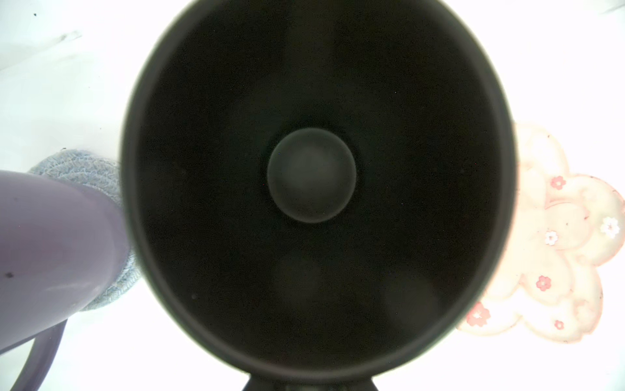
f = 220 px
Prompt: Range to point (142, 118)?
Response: 52 mm

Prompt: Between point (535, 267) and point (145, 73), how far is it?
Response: 244 mm

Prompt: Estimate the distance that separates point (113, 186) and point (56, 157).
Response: 48 mm

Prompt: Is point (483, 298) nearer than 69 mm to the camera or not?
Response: No

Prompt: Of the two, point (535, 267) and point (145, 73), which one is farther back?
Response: Point (535, 267)

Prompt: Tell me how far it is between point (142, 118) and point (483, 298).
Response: 217 mm

